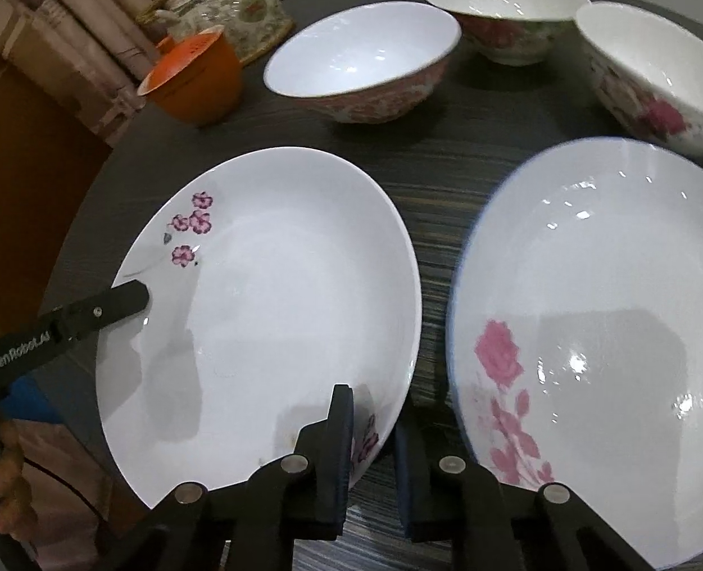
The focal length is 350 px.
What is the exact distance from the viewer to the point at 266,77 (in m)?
0.173

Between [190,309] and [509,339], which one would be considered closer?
[509,339]

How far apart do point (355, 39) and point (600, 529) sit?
0.268m

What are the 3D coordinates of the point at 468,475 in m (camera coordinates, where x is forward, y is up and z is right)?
(0.069, -0.044, 0.027)

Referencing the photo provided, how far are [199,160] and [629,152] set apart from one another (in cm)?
28.6

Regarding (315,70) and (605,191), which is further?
(315,70)

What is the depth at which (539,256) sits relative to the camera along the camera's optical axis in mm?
122

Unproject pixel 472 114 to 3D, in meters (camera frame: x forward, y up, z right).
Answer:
(0.178, 0.102, 0.070)

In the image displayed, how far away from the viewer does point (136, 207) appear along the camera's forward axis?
263 millimetres

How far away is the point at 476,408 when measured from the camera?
0.099 m

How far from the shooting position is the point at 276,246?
0.175 meters

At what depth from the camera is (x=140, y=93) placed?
217 mm

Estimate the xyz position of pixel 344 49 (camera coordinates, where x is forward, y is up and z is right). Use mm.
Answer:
(195, 160, -7)

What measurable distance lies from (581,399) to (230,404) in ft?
0.503

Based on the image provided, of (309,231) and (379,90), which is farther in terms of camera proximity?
(309,231)

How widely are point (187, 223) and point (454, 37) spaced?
0.589 feet

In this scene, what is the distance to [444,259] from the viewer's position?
0.150m

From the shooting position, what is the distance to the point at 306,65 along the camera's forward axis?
0.191m

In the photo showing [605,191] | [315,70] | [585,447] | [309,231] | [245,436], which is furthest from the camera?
[315,70]

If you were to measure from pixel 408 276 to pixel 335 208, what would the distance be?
0.182 ft

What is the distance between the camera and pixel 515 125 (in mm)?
166

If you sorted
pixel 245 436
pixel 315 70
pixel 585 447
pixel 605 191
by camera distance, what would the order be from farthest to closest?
pixel 315 70 → pixel 245 436 → pixel 605 191 → pixel 585 447
